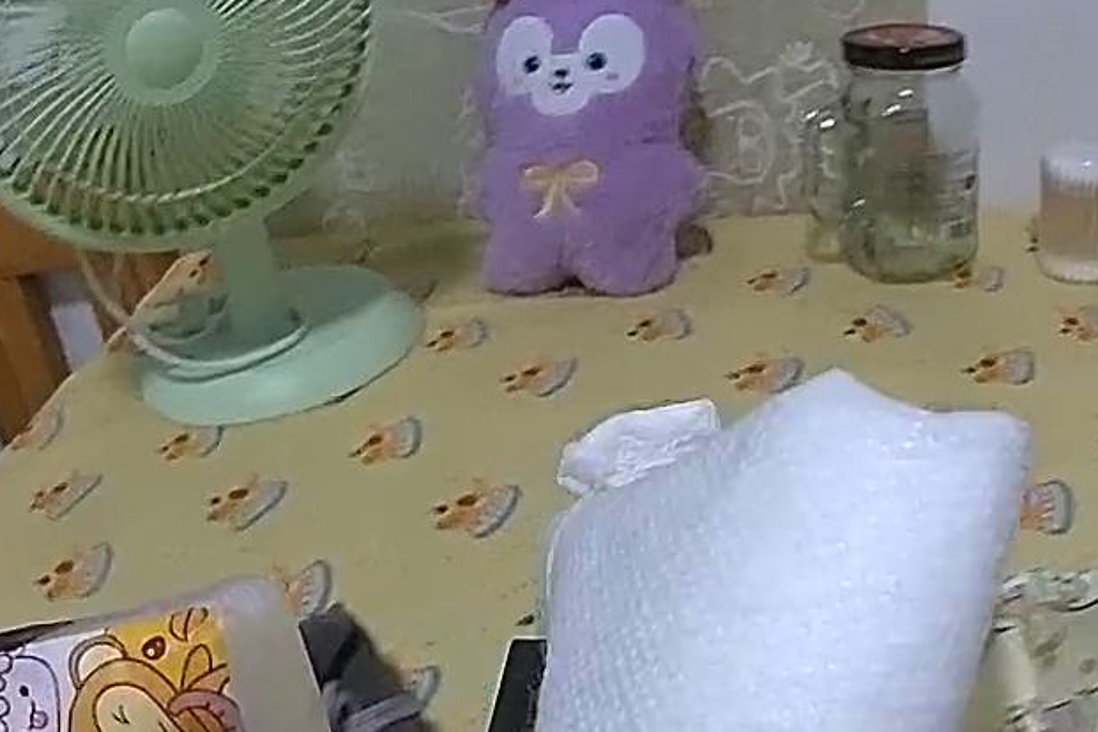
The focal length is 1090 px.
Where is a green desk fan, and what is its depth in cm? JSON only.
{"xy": [156, 0], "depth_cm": 41.5}
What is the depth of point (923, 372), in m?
0.534
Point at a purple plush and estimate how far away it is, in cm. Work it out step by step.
Position in the image: (587, 184)
Endpoints: (481, 112), (683, 112)
Span in pixels = 683 - 481 = 202 px
Real span ≈ 12.2 cm
Depth = focal length × real span / span in pixels = 1090 × 12.2 / 202 = 65.8 cm
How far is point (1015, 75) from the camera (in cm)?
67.7
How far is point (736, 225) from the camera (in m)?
0.723
